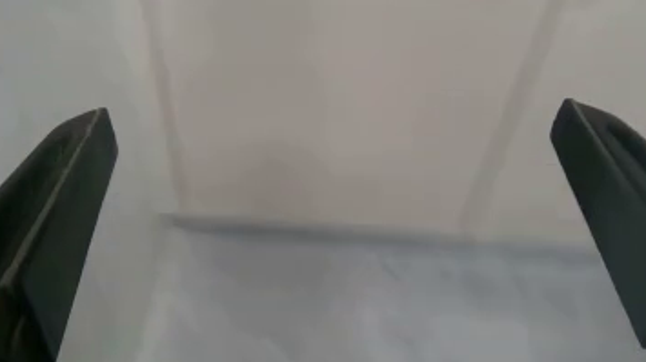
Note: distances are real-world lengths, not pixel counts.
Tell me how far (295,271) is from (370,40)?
0.430 meters

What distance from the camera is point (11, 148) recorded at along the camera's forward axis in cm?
38.9

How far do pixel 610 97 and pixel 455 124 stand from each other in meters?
0.165

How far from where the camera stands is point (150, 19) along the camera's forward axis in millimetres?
571

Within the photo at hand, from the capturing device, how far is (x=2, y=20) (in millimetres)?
360

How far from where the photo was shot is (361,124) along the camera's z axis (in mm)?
679

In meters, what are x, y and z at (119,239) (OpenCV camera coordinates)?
(-0.224, 0.063, 0.640)

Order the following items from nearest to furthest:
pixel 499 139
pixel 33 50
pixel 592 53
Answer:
pixel 33 50
pixel 592 53
pixel 499 139

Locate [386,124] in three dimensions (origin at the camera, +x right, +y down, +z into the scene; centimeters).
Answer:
(7.0, -6.5, 68.0)

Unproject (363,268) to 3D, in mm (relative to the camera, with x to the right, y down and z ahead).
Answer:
(58, 133, 928)

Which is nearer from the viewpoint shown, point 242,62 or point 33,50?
point 33,50

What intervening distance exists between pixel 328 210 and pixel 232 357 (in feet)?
0.790

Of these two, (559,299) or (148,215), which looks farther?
(559,299)

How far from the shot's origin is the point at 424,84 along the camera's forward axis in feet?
2.085

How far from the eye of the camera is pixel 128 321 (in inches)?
27.89

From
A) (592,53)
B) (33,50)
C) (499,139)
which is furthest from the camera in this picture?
(499,139)

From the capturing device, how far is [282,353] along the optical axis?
829mm

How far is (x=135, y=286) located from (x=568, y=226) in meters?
0.578

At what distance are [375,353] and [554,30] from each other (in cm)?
49.4

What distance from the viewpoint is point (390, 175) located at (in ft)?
2.456

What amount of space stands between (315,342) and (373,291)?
0.402 feet

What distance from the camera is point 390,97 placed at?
64.9 centimetres

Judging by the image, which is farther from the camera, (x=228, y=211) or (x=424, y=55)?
(x=228, y=211)
